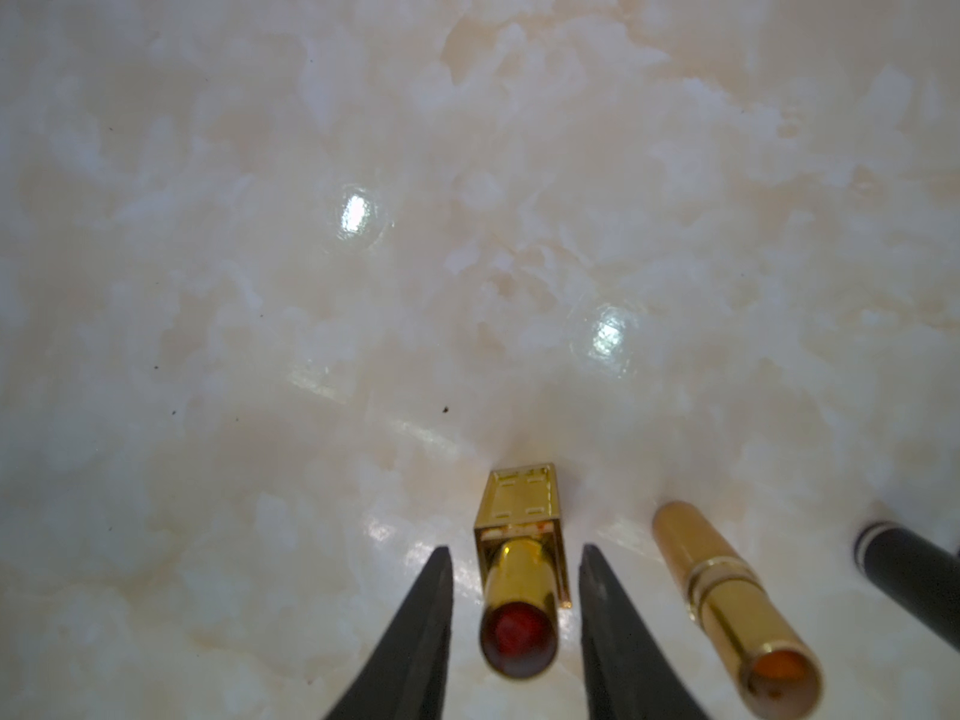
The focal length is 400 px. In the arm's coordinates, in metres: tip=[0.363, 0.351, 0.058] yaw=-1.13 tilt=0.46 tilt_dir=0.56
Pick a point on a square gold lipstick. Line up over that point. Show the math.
Square gold lipstick: at (519, 581)
Going straight down, the gripper lands at: (517, 575)
Gap right in the image ≈ 0.000 m
Gap up in the image ≈ 0.005 m
Image right, in the arm's axes = (cos(yaw), sin(yaw)) = (cos(-1.13), sin(-1.13)) = (0.427, -0.904)
Image up, in the arm's axes = (-sin(yaw), cos(yaw)) = (0.904, 0.427)
Move = gap right × image right + gap up × image up = 0.000 × (0.427, -0.904) + 0.005 × (0.904, 0.427) = (0.005, 0.002) m
New position = tip + move = (0.363, 0.351) + (0.005, 0.002) = (0.368, 0.353) m
Length of the move = √(0.005² + 0.002²) = 0.005 m
Lined up to begin with (within 0.02 m)? 0.005 < 0.02, so yes
